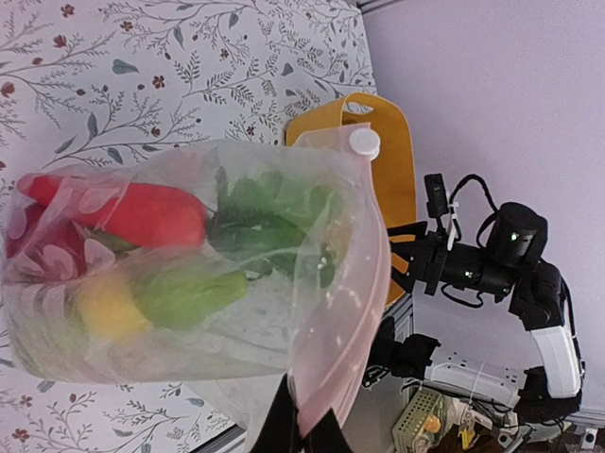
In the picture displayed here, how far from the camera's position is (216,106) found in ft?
1.25

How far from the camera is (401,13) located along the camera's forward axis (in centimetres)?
61.8

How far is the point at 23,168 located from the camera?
223 mm

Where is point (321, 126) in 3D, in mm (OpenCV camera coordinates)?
(28, -122, 399)

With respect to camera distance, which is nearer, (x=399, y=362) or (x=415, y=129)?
(x=399, y=362)

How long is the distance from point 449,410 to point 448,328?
376 millimetres

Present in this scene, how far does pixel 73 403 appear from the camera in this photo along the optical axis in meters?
0.25

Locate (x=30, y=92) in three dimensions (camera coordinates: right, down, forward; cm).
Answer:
(-26.1, -12.7, 21.9)

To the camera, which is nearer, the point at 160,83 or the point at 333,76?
the point at 160,83

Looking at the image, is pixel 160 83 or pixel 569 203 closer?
pixel 160 83

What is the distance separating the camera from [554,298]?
0.30 meters

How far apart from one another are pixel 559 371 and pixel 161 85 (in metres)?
0.67

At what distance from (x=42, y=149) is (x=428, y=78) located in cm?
70.5

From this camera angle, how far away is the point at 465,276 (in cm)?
36.5

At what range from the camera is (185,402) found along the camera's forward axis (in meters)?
0.35

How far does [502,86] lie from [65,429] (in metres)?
0.88

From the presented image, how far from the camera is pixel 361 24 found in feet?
2.05

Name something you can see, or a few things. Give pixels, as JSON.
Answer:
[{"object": "yellow lemon", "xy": [109, 307]}, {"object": "red carrot", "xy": [142, 215]}]
